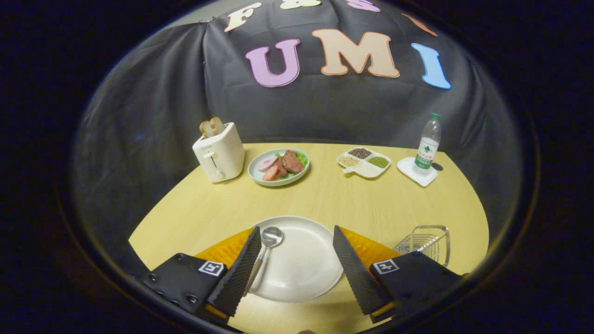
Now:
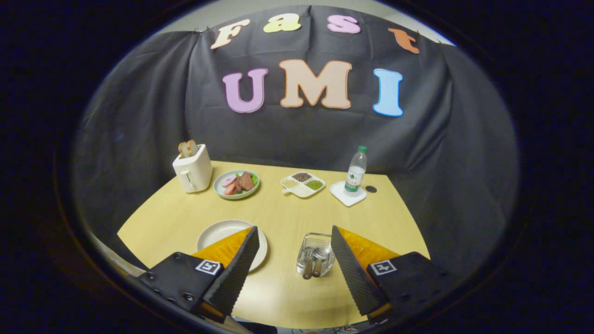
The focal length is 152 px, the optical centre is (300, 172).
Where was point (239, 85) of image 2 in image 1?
[267, 58]
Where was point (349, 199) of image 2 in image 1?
[421, 178]
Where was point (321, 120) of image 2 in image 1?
[370, 90]
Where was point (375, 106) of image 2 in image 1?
[424, 77]
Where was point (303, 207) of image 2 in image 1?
[372, 190]
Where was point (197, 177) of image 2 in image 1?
[226, 161]
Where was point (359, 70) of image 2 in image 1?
[396, 44]
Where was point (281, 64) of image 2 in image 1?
[314, 33]
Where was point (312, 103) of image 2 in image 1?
[358, 70]
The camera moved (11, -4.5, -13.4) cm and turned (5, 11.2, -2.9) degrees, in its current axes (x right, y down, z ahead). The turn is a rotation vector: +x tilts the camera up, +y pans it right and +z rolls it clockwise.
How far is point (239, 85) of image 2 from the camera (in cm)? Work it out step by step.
Same point in image 1: (267, 58)
Lens distortion: too large to triangulate
Depth by eye: about 65.9 cm
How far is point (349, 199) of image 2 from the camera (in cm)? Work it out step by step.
Same point in image 1: (421, 178)
Lens distortion: too large to triangulate
Depth by eye: about 57.0 cm
